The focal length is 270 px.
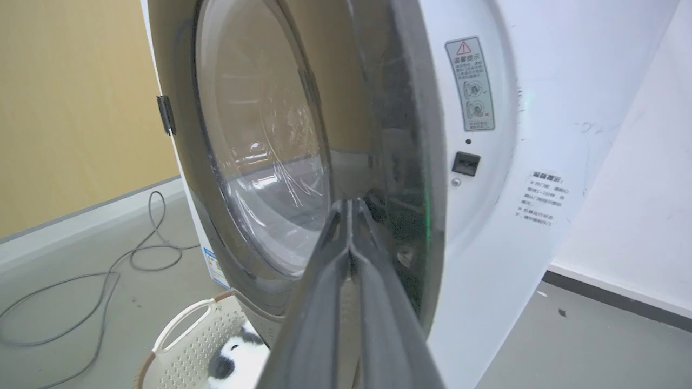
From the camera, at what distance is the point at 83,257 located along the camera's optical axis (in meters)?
0.781

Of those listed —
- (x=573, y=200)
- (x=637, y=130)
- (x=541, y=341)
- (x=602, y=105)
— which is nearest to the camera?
(x=602, y=105)

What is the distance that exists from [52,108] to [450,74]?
41.24 inches

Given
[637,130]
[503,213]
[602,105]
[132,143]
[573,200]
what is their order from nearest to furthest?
1. [602,105]
2. [573,200]
3. [503,213]
4. [637,130]
5. [132,143]

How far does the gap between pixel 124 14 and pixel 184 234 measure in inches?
28.23

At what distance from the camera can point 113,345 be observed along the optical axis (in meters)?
0.556

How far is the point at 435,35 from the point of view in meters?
0.233

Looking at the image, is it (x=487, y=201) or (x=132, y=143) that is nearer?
(x=487, y=201)

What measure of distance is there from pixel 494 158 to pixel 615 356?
0.704m

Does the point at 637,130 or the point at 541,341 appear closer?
the point at 637,130

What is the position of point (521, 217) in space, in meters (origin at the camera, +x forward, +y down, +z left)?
(0.243, 0.021, -0.165)

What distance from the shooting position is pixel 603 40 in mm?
169

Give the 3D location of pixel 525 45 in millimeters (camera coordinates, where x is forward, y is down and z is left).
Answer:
(192, -113, -137)

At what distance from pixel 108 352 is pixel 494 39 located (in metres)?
0.848

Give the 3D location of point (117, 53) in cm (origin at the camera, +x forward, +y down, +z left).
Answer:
(79.5, -44.6, 71.1)

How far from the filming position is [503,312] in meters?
0.296

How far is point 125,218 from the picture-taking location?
38.03 inches

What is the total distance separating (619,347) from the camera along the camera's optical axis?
58.1cm

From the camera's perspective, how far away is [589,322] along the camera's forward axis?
64.2 cm

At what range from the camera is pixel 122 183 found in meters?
0.937

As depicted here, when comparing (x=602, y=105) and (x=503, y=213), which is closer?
(x=602, y=105)

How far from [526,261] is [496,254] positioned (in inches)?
1.09

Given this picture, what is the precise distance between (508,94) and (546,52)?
0.039 m
